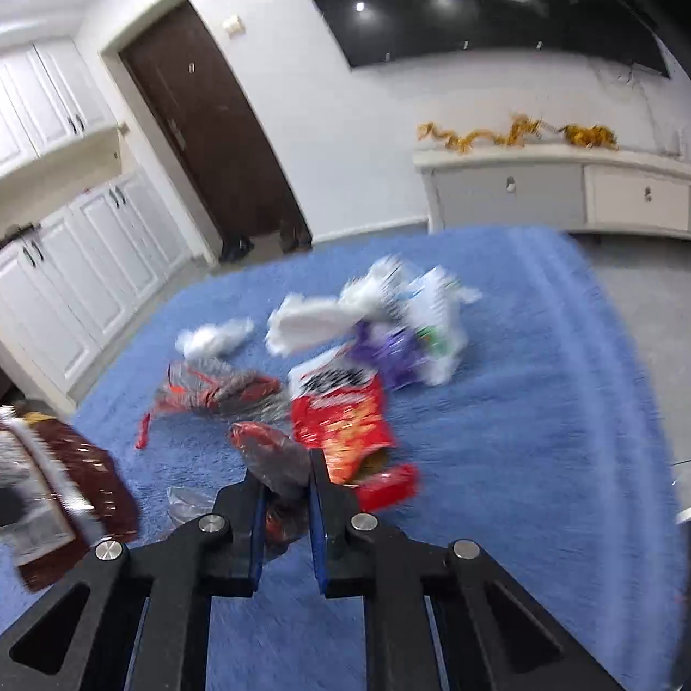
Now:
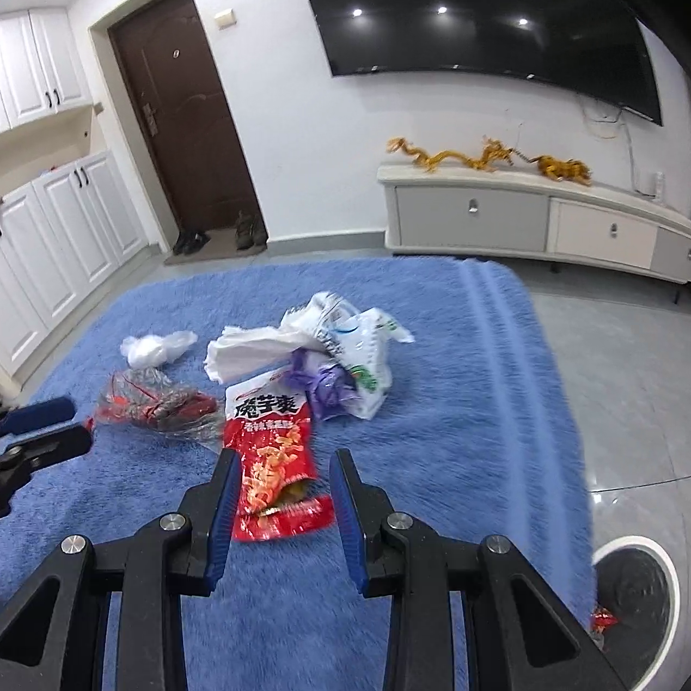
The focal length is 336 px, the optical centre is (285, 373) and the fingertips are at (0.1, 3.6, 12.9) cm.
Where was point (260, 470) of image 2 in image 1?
[333, 446]
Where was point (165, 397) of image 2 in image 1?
[225, 380]
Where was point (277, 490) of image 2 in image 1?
[355, 464]
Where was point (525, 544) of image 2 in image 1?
[614, 504]
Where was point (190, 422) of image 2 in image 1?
[254, 405]
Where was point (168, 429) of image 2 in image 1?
[230, 414]
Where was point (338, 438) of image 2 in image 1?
[415, 406]
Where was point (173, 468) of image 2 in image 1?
[237, 455]
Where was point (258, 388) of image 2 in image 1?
[324, 366]
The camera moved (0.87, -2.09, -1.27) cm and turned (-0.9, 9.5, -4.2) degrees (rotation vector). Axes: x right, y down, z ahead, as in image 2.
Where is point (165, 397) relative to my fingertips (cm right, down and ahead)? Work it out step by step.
Match in image 1: (225, 380)
Lens distortion: small
Corrected for the turn = (225, 380) rotated by (0.9, -9.5, 4.2) degrees = (165, 368)
Shift in y = 368 - 397 = -29 px
Pixels from centre = 368 - 373 = -5 px
Depth = (focal length * move down - pixels from centre * move ahead) / shift = (336 * (-2.09) - (-5) * (-1.27)) / (-29) = (-702.24 - 6.35) / (-29) = -708.59 / (-29) = 24.4 cm
Right of the camera ≈ -9.2 cm
Down from the camera ≈ 1.8 cm
Offset = (right, down, depth) - fingertips = (-9.2, 1.8, 24.4) - (0.1, 3.6, 12.9) = (-9.3, -1.8, 11.5) cm
If I closed now, would that point be between the fingertips? no
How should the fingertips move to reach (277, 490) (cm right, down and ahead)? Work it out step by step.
Match in image 1: (355, 464)
Lens distortion: small
Corrected for the turn = (355, 464) rotated by (0.9, -9.5, 4.2) degrees = (292, 459)
Shift in y = 459 - 490 = -31 px
Pixels from centre = 459 - 373 = 86 px
Depth = (focal length * move down - pixels from centre * move ahead) / shift = (336 * (-2.09) - 86 * (-1.27)) / (-31) = (-702.24 - (-109.22)) / (-31) = -593.02 / (-31) = 19.1 cm
Right of the camera ≈ -0.5 cm
Down from the camera ≈ 7.0 cm
Offset = (right, down, depth) - fingertips = (-0.5, 7.0, 19.1) - (0.1, 3.6, 12.9) = (-0.6, 3.4, 6.2) cm
If I closed now, would that point be between the fingertips? no
